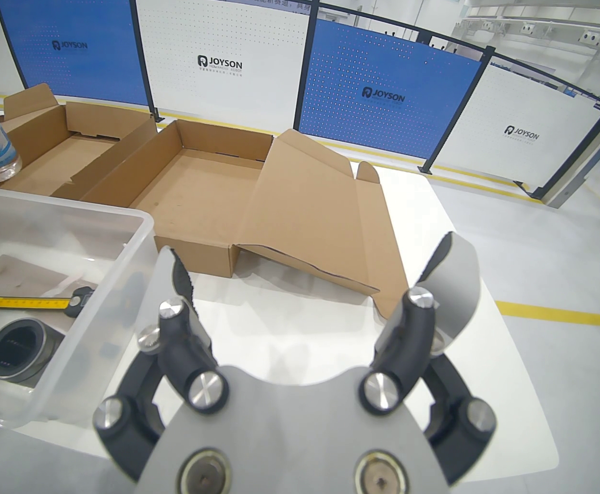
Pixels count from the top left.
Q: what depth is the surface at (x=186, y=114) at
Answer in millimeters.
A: 2305 mm.
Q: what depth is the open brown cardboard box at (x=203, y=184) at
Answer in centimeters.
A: 44 cm.
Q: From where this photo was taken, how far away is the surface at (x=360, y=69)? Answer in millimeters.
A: 1882 mm.
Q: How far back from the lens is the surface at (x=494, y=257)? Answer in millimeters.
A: 1642 mm.
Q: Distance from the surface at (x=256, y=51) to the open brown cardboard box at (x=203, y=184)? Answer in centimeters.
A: 212 cm.
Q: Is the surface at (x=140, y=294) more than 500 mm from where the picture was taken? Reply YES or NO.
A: NO.
